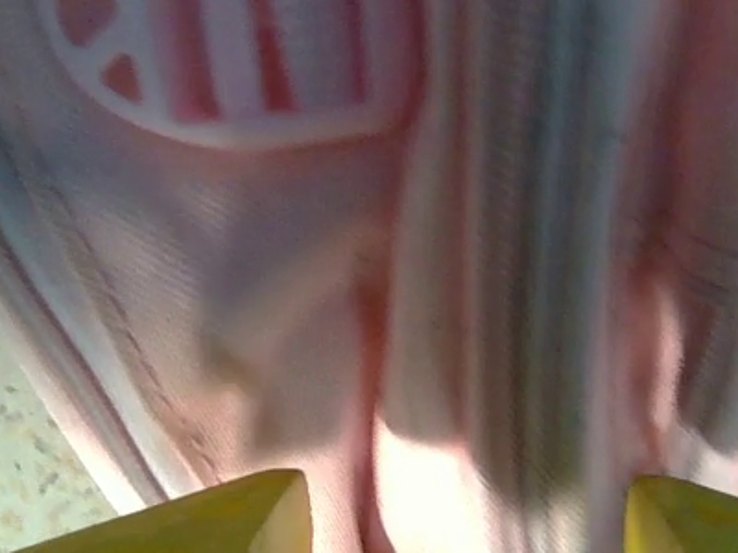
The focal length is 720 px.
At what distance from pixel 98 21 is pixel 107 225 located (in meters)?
0.028

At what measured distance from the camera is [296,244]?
0.110m

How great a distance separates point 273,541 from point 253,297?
3.9 cm

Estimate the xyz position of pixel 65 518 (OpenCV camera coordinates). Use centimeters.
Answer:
(-6.6, 5.3, 16.8)

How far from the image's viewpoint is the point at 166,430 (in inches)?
4.63

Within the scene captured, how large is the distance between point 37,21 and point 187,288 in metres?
0.040

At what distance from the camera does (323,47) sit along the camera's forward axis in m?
0.098

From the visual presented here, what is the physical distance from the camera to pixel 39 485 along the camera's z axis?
0.527 feet

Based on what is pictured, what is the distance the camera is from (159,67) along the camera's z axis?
9.6cm

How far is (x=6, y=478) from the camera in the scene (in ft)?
0.508

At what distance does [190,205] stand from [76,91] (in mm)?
21

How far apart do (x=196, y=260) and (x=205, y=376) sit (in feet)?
0.062

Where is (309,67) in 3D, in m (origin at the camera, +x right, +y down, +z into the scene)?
(-0.008, -0.029, 0.099)

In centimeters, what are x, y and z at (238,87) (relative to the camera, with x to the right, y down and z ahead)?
(-1.7, -2.5, 9.8)

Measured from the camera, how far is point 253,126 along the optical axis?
100 millimetres

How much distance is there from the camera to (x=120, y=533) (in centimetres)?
7.7

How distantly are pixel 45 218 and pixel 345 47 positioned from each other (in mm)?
48

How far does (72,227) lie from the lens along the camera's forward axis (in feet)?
0.345
